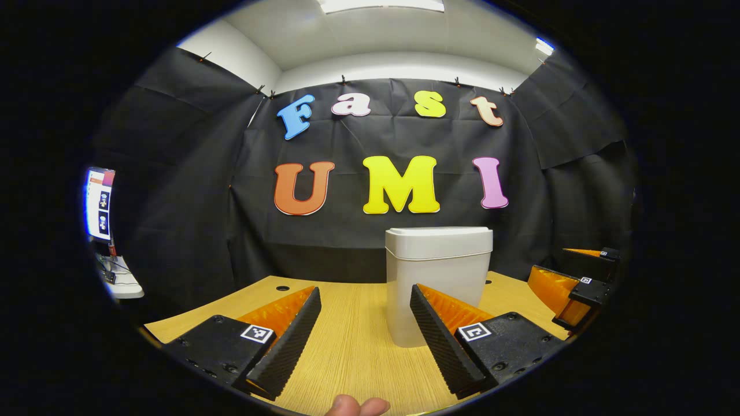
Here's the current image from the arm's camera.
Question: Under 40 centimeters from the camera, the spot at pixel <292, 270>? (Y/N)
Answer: N

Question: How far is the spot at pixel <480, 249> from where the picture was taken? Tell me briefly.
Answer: 26 centimeters.

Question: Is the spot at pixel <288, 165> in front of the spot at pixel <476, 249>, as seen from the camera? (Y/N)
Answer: N

